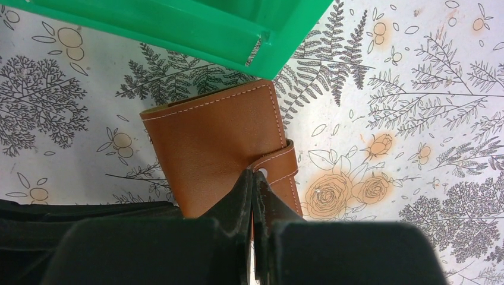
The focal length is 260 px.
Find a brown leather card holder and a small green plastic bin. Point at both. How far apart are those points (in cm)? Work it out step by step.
Brown leather card holder: pixel (216, 132), depth ≈ 14.6 cm
Small green plastic bin: pixel (212, 29), depth ≈ 10.8 cm
Difference in the image plane ≈ 4.1 cm
Depth difference = 14.6 - 10.8 = 3.8 cm
Total distance = √(difference in the image plane² + depth difference²) = √(4.1² + 3.8²) = 5.6 cm
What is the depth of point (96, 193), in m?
0.163
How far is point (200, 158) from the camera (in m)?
0.150
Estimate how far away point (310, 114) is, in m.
0.176
